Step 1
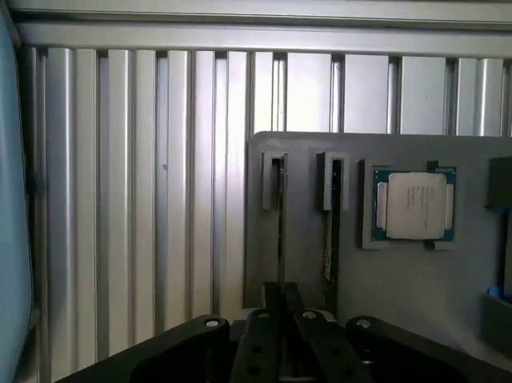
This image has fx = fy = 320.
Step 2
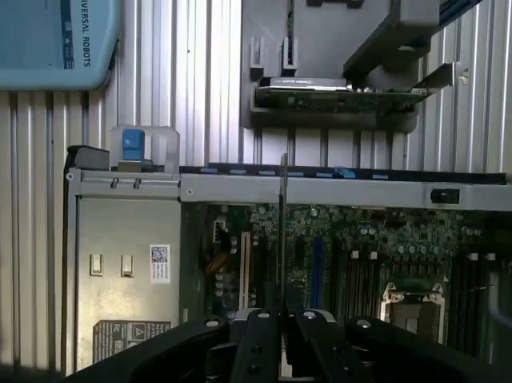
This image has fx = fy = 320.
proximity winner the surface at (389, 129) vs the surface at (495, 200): the surface at (495, 200)
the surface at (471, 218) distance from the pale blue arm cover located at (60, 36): 49.6 centimetres
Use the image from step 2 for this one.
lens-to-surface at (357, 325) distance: 10.1 centimetres
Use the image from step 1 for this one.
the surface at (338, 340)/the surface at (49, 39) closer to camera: the surface at (338, 340)
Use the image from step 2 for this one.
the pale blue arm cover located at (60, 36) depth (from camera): 32.4 centimetres
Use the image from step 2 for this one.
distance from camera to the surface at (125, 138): 20.4 centimetres
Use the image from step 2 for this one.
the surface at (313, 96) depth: 30.0 centimetres
